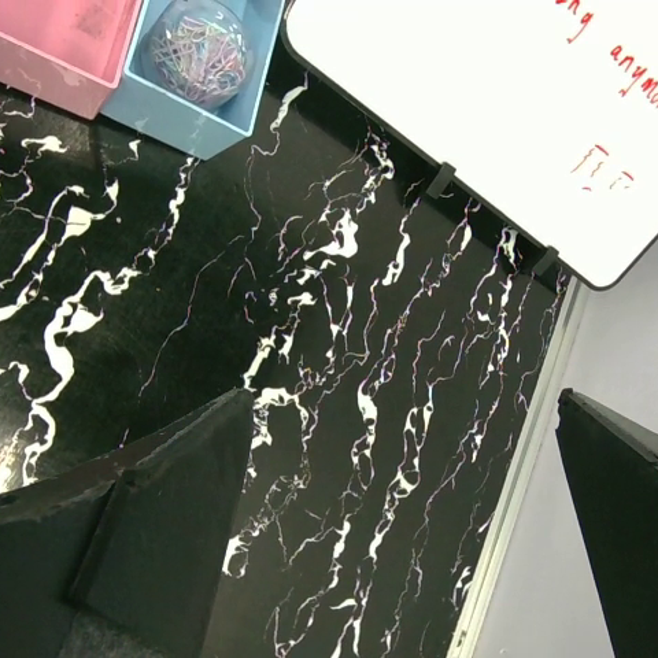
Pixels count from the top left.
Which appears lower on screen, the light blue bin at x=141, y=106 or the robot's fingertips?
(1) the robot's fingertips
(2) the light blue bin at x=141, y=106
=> 1
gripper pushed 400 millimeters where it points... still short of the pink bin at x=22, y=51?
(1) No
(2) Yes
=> 1
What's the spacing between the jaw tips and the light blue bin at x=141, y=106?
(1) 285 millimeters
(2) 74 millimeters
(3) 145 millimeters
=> 1
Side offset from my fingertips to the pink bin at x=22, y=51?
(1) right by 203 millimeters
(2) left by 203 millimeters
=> 2
